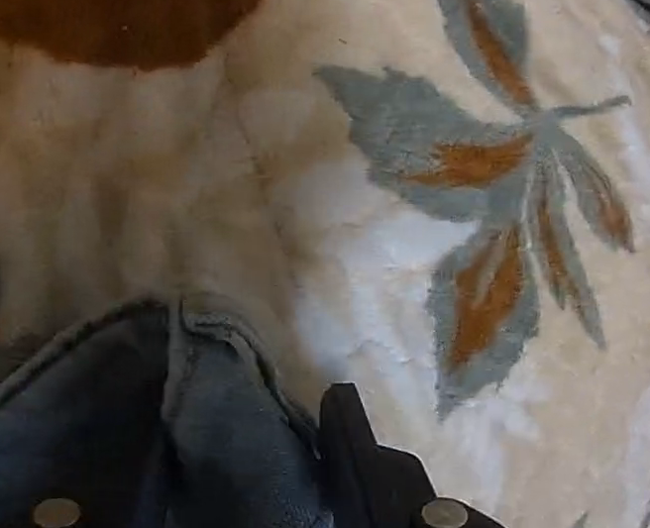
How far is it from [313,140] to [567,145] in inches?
4.37

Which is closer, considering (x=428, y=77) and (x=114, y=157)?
(x=114, y=157)

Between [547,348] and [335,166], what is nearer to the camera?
[335,166]

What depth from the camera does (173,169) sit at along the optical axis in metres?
0.132

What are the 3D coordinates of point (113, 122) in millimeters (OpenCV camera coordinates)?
(-44, -30, 121)

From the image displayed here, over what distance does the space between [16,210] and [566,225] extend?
0.185m

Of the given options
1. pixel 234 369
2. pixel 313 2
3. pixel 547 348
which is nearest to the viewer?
pixel 234 369

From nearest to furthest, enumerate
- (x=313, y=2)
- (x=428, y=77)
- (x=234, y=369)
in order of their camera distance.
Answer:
(x=234, y=369) → (x=313, y=2) → (x=428, y=77)

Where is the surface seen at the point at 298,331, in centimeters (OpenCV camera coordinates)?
(-0.7, 1.7, 15.7)

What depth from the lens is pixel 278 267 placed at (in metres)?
0.151

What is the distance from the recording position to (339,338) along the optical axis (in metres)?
0.164

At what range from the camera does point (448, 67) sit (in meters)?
0.174

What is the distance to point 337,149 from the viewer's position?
0.155 metres

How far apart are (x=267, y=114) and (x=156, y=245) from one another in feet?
0.133

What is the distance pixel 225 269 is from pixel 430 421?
90 mm

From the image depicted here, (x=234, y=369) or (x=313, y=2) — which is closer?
(x=234, y=369)

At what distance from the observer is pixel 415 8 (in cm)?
16.2

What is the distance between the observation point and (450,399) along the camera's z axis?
195 mm

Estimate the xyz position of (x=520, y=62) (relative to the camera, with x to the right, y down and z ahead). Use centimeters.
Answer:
(6.8, -6.7, 19.3)

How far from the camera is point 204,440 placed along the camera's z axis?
11.0 cm

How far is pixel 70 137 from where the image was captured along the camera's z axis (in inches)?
4.61

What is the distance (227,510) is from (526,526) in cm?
18.5

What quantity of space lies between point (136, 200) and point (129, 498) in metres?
0.069
